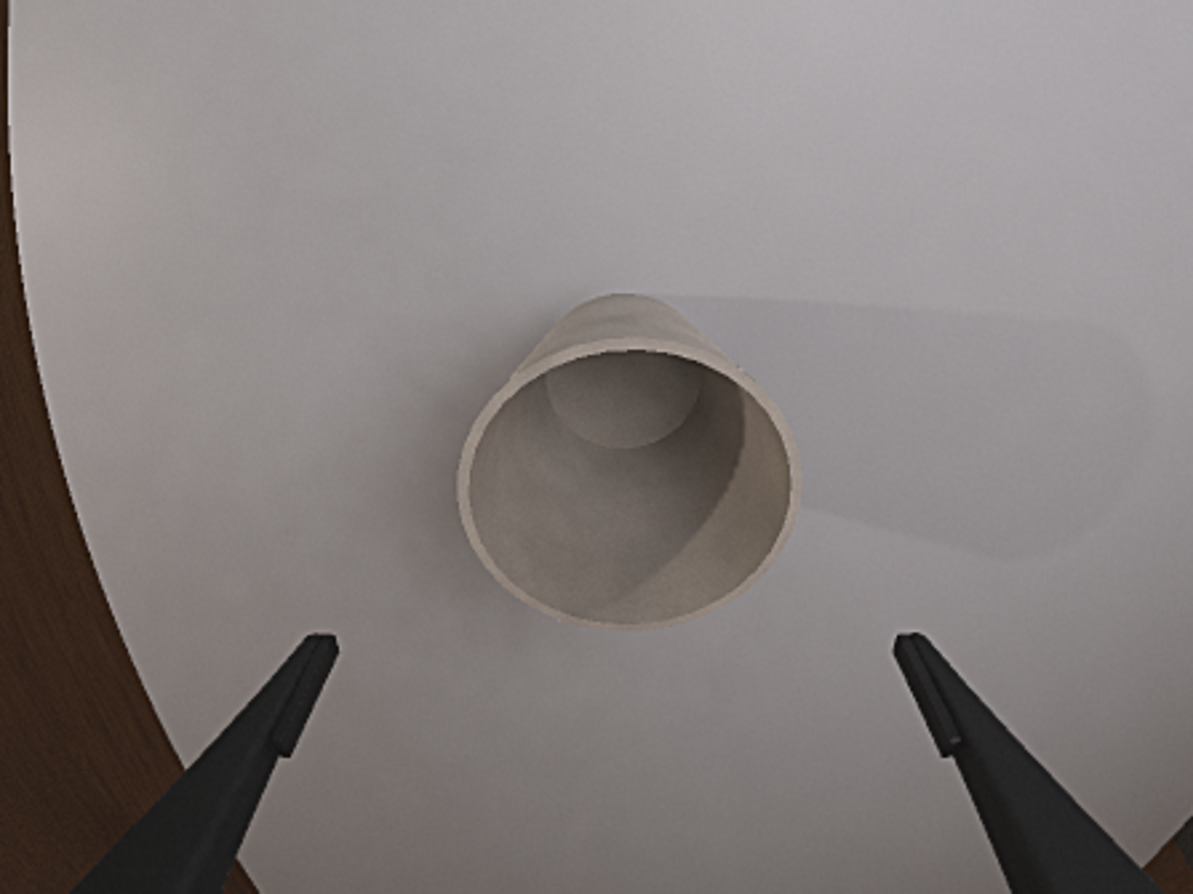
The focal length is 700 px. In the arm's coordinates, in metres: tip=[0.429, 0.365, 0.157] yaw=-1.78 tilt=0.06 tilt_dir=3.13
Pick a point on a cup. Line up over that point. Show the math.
Cup: pixel (628, 473)
Going straight down, the gripper lands at: (611, 351)
Offset right in the image ≈ 0.007 m
Offset up in the image ≈ -0.042 m
Image right, in the arm's axes = (cos(yaw), sin(yaw)) = (cos(-1.78), sin(-1.78)) = (-0.208, -0.978)
Image up, in the arm's axes = (-sin(yaw), cos(yaw)) = (0.978, -0.208)
Move = offset right × image right + offset up × image up = 0.007 × (-0.208, -0.978) + (-0.042) × (0.978, -0.208) = (-0.043, 0.002) m
Target = tip + move = (0.429, 0.365) + (-0.043, 0.002) = (0.386, 0.367) m
Distance to move = √((-0.043)² + 0.002²) = 0.043 m
Lined up before the move (within 0.02 m)? 0.043 ≥ 0.02, so no
